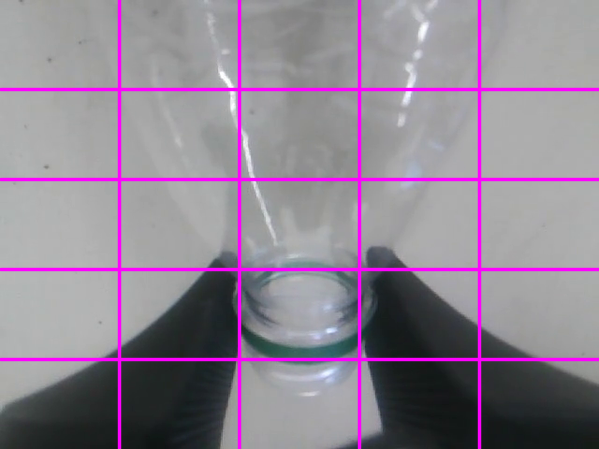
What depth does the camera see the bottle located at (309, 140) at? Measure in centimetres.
The depth is 13.3 centimeters.
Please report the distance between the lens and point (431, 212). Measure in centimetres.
Around 14.6 centimeters.
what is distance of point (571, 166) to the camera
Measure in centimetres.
Somewhere near 13.9 centimeters.
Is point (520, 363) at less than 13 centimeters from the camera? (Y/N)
Y.
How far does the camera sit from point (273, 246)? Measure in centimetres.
I'd estimate 15.0 centimeters.
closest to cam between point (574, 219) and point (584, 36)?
It's point (584, 36).
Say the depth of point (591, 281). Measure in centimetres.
About 16.1 centimeters from the camera.
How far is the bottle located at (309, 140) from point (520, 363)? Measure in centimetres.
Somewhere around 8.3 centimeters.
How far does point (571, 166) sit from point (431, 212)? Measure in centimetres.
My estimate is 4.2 centimeters.
